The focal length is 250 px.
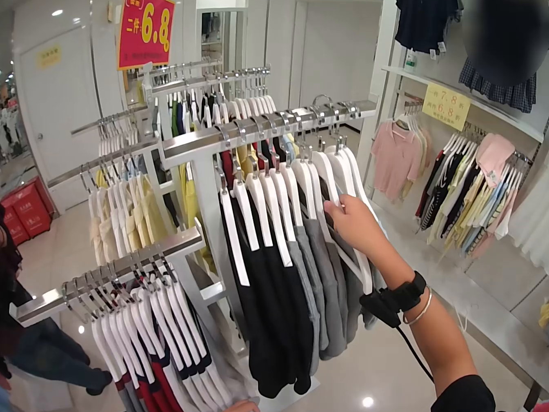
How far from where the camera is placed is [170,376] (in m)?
0.346

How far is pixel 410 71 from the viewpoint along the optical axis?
1.481m

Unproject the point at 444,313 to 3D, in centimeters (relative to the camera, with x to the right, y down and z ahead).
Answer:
(22.1, 14.6, 26.0)

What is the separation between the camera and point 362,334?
1109 mm

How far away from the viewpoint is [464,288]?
1451 millimetres

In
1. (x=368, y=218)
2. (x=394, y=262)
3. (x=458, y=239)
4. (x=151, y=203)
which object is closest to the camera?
(x=394, y=262)

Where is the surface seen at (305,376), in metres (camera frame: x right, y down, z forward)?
(0.040, 0.276, 0.340)

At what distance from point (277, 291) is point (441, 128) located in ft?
5.966

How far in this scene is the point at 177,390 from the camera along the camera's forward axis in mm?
334

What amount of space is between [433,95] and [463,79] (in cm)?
25.8

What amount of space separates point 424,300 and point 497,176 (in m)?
1.208

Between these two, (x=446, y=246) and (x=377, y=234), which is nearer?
(x=377, y=234)

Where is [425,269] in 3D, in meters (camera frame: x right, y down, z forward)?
(1.202, 0.516, 1.727)

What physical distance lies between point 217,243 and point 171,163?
167mm

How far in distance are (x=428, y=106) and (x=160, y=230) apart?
1546mm

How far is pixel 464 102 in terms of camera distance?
1.014 m

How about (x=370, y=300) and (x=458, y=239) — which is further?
(x=458, y=239)

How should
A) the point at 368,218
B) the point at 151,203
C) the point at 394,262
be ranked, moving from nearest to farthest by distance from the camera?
the point at 394,262 < the point at 368,218 < the point at 151,203

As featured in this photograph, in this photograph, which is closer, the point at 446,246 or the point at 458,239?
the point at 458,239

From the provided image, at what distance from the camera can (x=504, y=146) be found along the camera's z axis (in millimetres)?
886

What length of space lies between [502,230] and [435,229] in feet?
1.685

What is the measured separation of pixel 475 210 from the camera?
1.070 m

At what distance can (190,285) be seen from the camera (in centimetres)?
41.2
